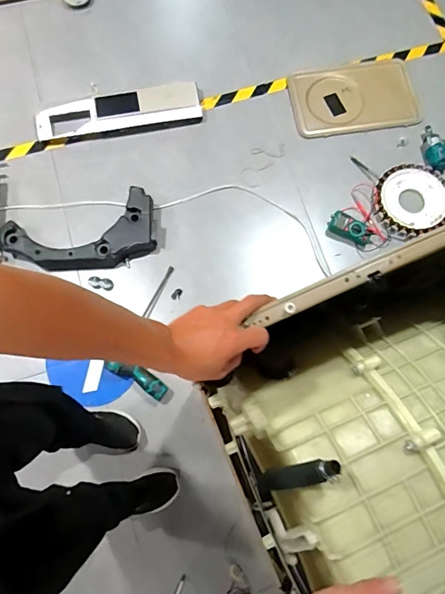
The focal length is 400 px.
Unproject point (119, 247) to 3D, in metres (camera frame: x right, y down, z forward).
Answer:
(-0.323, -0.155, 1.268)

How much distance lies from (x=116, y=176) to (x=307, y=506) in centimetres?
122.0

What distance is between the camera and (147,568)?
1101mm

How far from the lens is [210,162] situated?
139.4cm

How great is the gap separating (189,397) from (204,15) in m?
1.385

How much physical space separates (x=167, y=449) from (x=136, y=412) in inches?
5.56

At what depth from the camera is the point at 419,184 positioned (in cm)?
131.8

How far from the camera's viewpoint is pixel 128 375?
3.927 ft

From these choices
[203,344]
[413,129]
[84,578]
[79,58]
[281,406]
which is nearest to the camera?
[203,344]

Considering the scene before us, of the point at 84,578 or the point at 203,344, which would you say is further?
the point at 84,578

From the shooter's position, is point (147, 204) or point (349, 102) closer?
point (147, 204)

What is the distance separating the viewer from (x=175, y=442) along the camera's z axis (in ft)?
3.891

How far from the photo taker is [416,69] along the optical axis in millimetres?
1454

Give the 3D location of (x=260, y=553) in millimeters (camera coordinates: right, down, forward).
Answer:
(102, 682, 1072)

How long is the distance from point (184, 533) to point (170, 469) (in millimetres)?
174

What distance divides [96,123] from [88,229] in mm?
382

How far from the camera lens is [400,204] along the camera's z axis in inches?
51.55

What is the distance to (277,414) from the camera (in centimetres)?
53.5

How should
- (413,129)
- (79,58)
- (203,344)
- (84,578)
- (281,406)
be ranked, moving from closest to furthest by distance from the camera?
1. (203,344)
2. (281,406)
3. (84,578)
4. (413,129)
5. (79,58)

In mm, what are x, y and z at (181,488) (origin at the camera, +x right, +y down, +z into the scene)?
(-117, 550, 1155)

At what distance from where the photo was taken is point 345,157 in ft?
4.524

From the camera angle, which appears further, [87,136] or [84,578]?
[87,136]

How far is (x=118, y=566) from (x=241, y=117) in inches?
57.51
